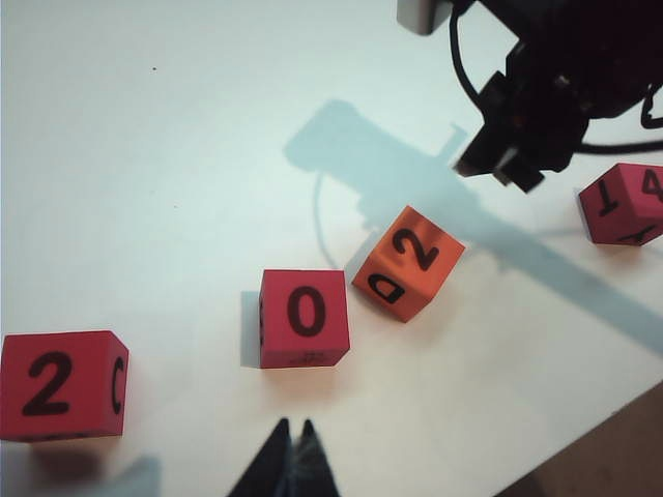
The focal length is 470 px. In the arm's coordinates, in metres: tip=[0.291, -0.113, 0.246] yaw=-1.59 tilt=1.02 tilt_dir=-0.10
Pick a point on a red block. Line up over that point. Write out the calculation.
Red block: pixel (63, 380)
Spot straight below the gripper: (269, 488)
Offset right in the picture ≈ -0.110 m
Offset up in the picture ≈ 0.044 m
Picture right, in the arm's axes = (cos(yaw), sin(yaw)) = (cos(-1.59), sin(-1.59)) = (-0.019, -1.000)
Picture up, in the arm's axes = (-sin(yaw), cos(yaw)) = (1.000, -0.019)
Move = offset right * picture right + offset up * picture up = -0.110 * (-0.019, -1.000) + 0.044 * (1.000, -0.019) = (0.046, 0.109) m
Target = tip + move = (0.291, -0.113) + (0.046, 0.109) = (0.337, -0.004) m
Length of the move = sqrt(0.046^2 + 0.109^2) = 0.118 m
Lined up already (within 0.02 m)? 0.118 >= 0.02, so no
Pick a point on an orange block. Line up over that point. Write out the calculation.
Orange block: pixel (404, 273)
Spot straight below the gripper: (269, 488)
Offset right in the picture ≈ 0.073 m
Offset up in the picture ≈ 0.122 m
Picture right, in the arm's axes = (cos(yaw), sin(yaw)) = (cos(-1.59), sin(-1.59)) = (-0.019, -1.000)
Picture up, in the arm's axes = (-sin(yaw), cos(yaw)) = (1.000, -0.019)
Move = offset right * picture right + offset up * picture up = 0.073 * (-0.019, -1.000) + 0.122 * (1.000, -0.019) = (0.121, -0.075) m
Target = tip + move = (0.291, -0.113) + (0.121, -0.075) = (0.412, -0.188) m
Length of the move = sqrt(0.121^2 + (-0.075)^2) = 0.142 m
Lined up already (within 0.02 m)? 0.142 >= 0.02, so no
